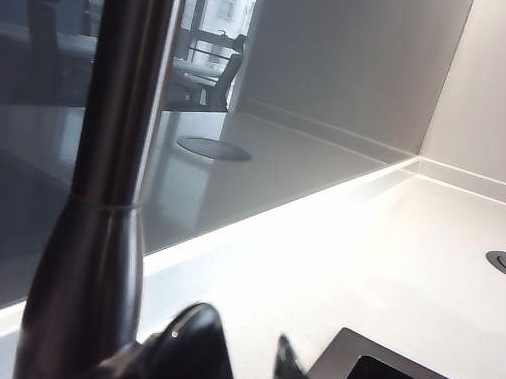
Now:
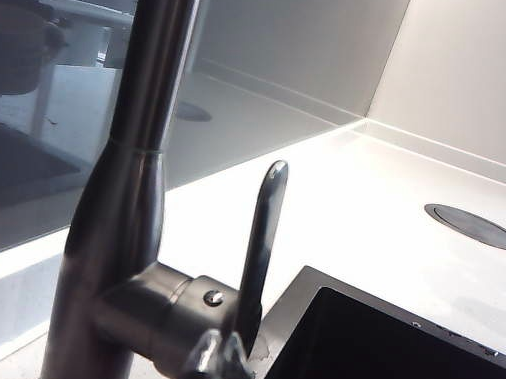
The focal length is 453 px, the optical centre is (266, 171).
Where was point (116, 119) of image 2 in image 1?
[82, 166]
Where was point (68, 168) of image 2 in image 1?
hidden
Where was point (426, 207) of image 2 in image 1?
[488, 255]
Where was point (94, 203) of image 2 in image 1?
[54, 270]
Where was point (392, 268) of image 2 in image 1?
[449, 330]
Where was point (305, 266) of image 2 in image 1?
[343, 328]
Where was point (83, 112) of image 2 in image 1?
hidden
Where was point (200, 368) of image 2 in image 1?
on the gripper
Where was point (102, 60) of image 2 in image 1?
hidden
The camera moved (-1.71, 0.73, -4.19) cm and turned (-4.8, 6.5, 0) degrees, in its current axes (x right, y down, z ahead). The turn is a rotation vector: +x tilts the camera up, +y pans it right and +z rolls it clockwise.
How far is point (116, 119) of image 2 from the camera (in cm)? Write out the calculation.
Match in image 1: (82, 166)
Lens distortion: small
Corrected for the turn = (82, 166) rotated by (4.8, -6.5, 0) degrees = (18, 127)
Shift in x = 18 - 116 = -98 px
Pixels from centre = 18 - 266 = -248 px
Depth = (focal length * move right - pixels from centre * move ahead) / shift = (453 * (-1.71) - (-248) * (-4.19)) / (-98) = (-774.63 - 1039.12) / (-98) = -1813.75 / (-98) = 18.5 cm
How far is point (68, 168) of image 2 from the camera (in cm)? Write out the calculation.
Match in image 1: hidden, so can't triangulate
Depth: about 27.7 cm
